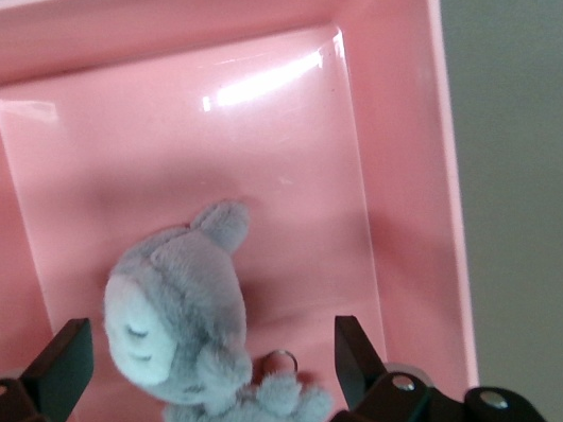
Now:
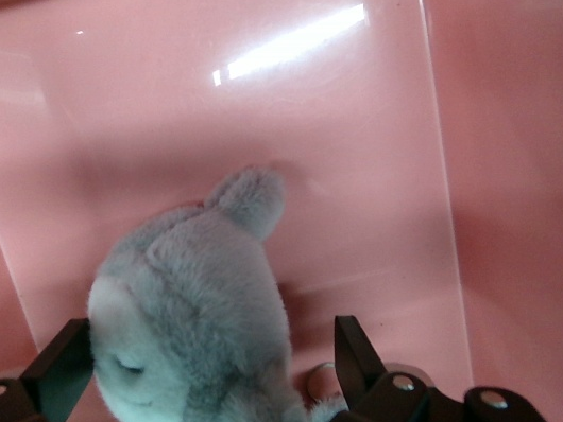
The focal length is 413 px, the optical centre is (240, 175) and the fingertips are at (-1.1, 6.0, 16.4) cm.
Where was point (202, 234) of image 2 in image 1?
[188, 247]
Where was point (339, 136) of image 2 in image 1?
[288, 178]
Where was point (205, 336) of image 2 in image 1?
[188, 311]
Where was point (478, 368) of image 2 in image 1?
[390, 341]
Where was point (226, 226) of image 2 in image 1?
[205, 242]
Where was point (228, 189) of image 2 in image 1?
[208, 216]
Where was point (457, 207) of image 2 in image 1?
[371, 219]
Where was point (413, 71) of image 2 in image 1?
[342, 133]
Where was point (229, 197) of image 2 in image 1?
[208, 222]
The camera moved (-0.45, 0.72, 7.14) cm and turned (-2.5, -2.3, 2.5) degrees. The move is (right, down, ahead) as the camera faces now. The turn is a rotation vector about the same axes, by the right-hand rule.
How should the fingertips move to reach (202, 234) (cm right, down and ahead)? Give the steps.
Same point in image 1: (188, 247)
Lens distortion: small
With the camera's turn undone = (188, 247) rotated by (2.5, 2.3, -2.5) degrees = (208, 230)
Disparity in x = 208 - 202 = 6 px, too small to triangulate
Estimated depth ~ 14.6 cm
Right of the camera = (x - centre x) * depth / focal length = (202 - 240) * 14.6 / 413 = -1.3 cm
Down from the camera = (y - centre y) * depth / focal length = (234 - 175) * 14.6 / 413 = 2.1 cm
From the fingertips = (right, down, depth) - fingertips = (-1.3, 2.1, 14.6) - (-1.1, 6.0, 16.4) = (-0.2, -3.9, -1.8) cm
Is that point where the fingertips would close? no
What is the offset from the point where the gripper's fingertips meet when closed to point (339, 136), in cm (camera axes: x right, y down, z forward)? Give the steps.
Same point in image 1: (288, 178)
Lens distortion: small
With the camera's turn undone = (288, 178) rotated by (2.5, 2.3, -2.5) degrees = (305, 157)
Disparity in x = 305 - 339 = -34 px
Pixels from centre = 305 - 240 = 65 px
Depth = (focal length * move right - pixels from centre * move ahead) / disparity = (413 * (-0.45) - 65 * 7.14) / (-34) = (-185.85 - 464.1) / (-34) = -649.95 / (-34) = 19.1 cm
Right of the camera = (x - centre x) * depth / focal length = (339 - 240) * 19.1 / 413 = 4.6 cm
Down from the camera = (y - centre y) * depth / focal length = (136 - 175) * 19.1 / 413 = -1.8 cm
From the fingertips = (right, down, depth) - fingertips = (4.6, -1.8, 19.1) - (-1.1, 6.0, 16.4) = (5.7, -7.8, 2.7) cm
Is that point where the fingertips would close? no
